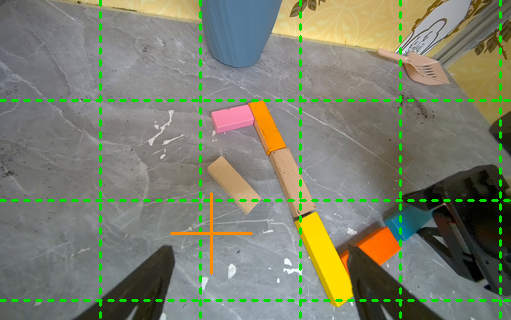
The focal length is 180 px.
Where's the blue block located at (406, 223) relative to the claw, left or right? right
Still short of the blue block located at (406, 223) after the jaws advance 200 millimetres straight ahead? no
